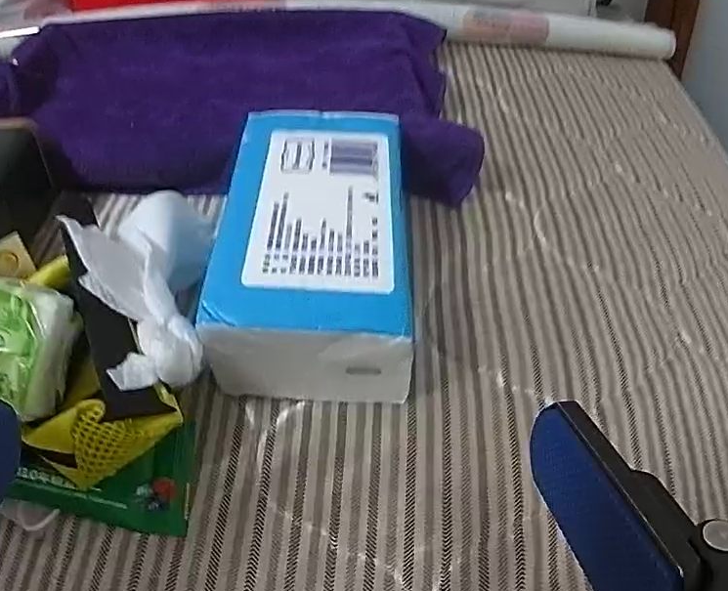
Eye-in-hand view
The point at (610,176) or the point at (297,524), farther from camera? It would be the point at (610,176).
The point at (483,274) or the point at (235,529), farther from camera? It would be the point at (483,274).
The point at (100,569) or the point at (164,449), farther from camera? It would be the point at (164,449).
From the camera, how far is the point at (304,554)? Roughly 235 mm.
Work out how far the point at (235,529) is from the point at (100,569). Best guess: 62 mm.
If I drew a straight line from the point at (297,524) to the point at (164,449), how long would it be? Around 70 mm.
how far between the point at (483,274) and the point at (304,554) About 183 mm.
